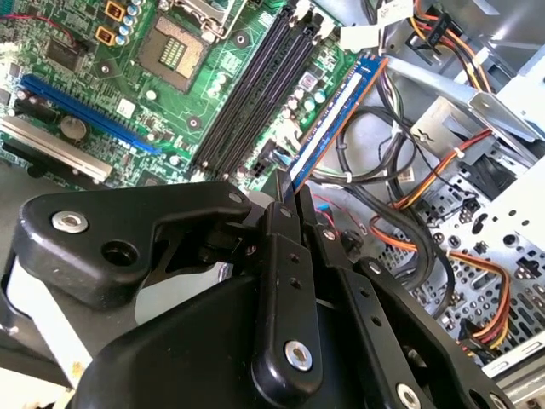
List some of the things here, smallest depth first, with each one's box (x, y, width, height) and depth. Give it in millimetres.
- orange wire bundle: [370, 130, 140, 219], 205 mm
- orange wire bundle: [410, 0, 82, 92], 225 mm
- black cable bundle: [336, 107, 120, 211], 251 mm
- green motherboard: [0, 0, 357, 189], 253 mm

